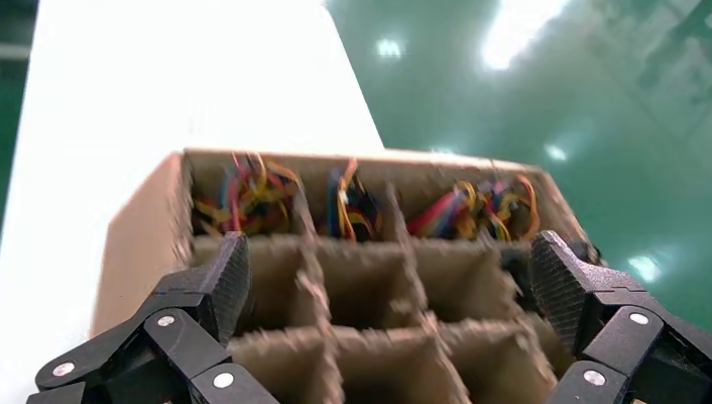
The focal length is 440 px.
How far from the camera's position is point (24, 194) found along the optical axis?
583 mm

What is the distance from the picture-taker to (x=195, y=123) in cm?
70.0

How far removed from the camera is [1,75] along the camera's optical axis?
1566mm

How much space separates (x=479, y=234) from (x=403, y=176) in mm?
96

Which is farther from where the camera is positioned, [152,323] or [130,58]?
[130,58]

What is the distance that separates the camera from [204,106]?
734mm

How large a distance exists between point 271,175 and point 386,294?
0.16 meters

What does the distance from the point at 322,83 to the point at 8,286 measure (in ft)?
1.93

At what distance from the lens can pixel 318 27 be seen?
0.96 metres

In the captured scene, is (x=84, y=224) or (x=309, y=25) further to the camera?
(x=309, y=25)

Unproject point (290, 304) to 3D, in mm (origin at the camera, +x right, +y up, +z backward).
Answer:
(-57, -90, -384)

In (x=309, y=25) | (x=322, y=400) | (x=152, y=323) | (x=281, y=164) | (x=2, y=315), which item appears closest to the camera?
(x=152, y=323)

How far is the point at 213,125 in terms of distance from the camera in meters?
0.71

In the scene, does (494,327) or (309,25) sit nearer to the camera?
(494,327)

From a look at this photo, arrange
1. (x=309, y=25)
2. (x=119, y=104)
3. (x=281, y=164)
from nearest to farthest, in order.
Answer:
(x=281, y=164) → (x=119, y=104) → (x=309, y=25)

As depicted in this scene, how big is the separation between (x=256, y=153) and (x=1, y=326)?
38.1cm

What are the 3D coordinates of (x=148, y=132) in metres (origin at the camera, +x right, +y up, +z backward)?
(-0.318, 0.105, -0.679)

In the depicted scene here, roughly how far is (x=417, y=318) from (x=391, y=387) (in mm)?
76

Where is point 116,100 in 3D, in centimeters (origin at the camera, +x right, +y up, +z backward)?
(-38.1, 16.1, -70.5)

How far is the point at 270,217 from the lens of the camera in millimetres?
387

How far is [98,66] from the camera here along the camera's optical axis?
2.422 ft

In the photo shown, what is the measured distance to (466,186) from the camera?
433 millimetres

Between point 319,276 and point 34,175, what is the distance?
48.9 cm
